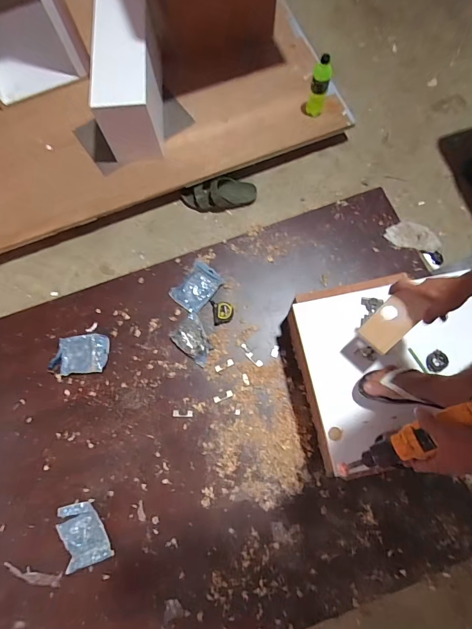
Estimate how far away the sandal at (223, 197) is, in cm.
137.7
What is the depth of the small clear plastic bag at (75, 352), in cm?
124.5
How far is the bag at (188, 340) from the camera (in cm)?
123.5
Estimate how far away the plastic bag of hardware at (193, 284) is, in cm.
128.5
